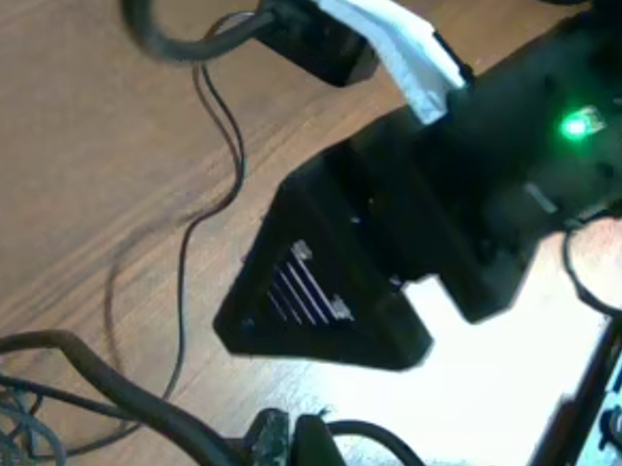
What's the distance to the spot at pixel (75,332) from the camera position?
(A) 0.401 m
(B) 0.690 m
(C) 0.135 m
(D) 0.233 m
(A) 0.401 m

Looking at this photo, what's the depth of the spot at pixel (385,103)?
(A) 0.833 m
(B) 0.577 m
(B) 0.577 m

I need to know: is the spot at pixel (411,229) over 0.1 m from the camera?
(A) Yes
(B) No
(A) Yes

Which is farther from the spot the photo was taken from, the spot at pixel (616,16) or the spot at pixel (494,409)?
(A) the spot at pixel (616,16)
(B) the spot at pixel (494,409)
(B) the spot at pixel (494,409)

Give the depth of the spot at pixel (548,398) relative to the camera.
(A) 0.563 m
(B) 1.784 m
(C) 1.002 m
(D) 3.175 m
(A) 0.563 m

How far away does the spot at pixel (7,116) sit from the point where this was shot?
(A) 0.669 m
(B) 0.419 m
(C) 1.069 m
(B) 0.419 m

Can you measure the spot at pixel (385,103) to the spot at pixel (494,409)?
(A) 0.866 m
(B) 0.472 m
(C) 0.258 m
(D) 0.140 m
(C) 0.258 m

